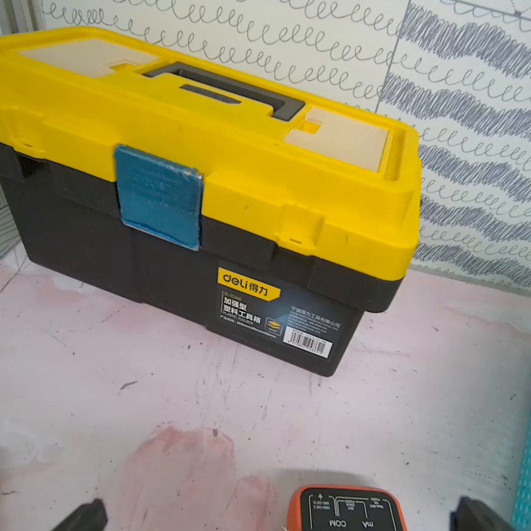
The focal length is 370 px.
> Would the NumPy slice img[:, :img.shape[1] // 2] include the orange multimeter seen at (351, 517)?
No
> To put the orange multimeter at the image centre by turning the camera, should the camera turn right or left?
Right
